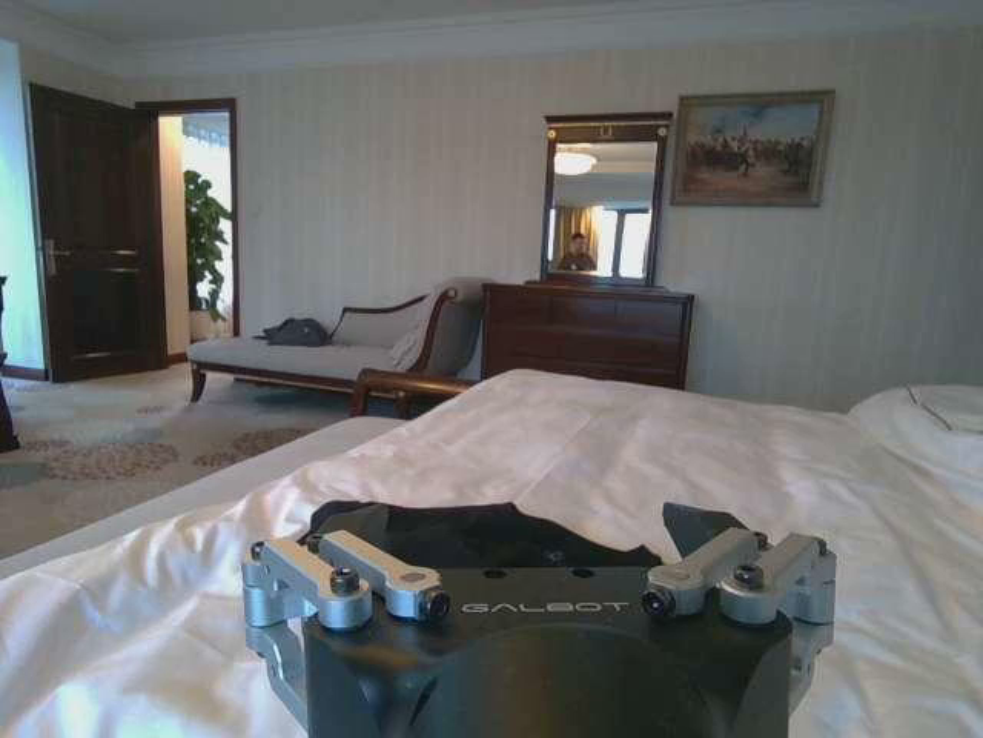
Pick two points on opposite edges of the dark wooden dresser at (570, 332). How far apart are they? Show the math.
Physical size ≈ 107.1 cm
Edge pixels: (485, 328), (689, 339)
Size in the image = √((689 - 485)² + (339 - 328)²) = 204 px
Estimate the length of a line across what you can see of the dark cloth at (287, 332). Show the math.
Physical size ≈ 43.3 cm
Edge pixels: (263, 332), (327, 332)
Size in the image = 327 - 263 = 64 px
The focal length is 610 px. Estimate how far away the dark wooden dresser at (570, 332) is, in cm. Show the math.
Distance from the camera = focal length · physical size / size in the image = 610 · 107.1 / 204 = 320.2 cm
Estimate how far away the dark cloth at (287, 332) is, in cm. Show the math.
Distance from the camera = focal length · physical size / size in the image = 610 · 43.3 / 64 = 412.7 cm
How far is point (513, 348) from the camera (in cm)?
330.4
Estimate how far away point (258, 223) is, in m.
4.143
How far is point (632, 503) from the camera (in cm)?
88.4
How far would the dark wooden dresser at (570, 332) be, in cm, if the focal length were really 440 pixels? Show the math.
Distance from the camera = focal length · physical size / size in the image = 440 · 107.1 / 204 = 231.0 cm
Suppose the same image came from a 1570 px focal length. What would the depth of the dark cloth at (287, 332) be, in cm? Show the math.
Distance from the camera = focal length · physical size / size in the image = 1570 · 43.3 / 64 = 1062.2 cm
